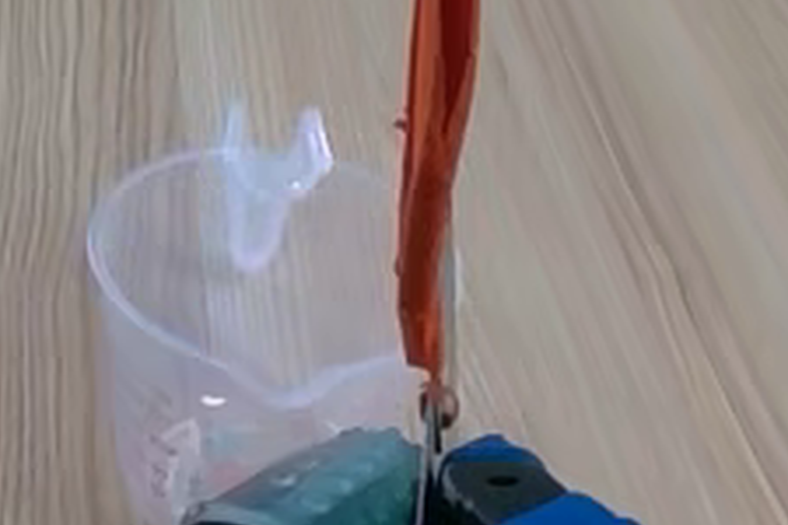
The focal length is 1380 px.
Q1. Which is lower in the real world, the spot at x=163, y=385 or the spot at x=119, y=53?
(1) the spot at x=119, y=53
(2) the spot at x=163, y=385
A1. 1

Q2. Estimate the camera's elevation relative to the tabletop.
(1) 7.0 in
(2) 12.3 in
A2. 2

